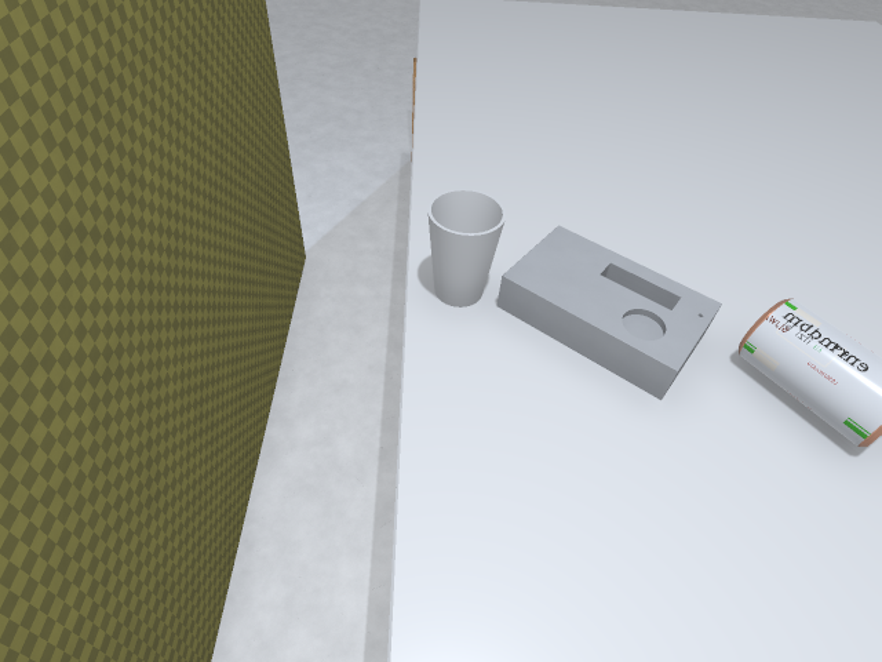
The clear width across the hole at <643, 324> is 38 mm.
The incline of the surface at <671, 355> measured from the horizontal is 0 degrees.
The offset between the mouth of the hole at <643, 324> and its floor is 7 mm.
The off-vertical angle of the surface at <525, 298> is 1 degree.
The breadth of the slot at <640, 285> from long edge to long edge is 23 mm.
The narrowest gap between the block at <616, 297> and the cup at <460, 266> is 14 mm.
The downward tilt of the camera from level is 47 degrees.
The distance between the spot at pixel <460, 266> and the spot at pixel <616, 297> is 145 mm.
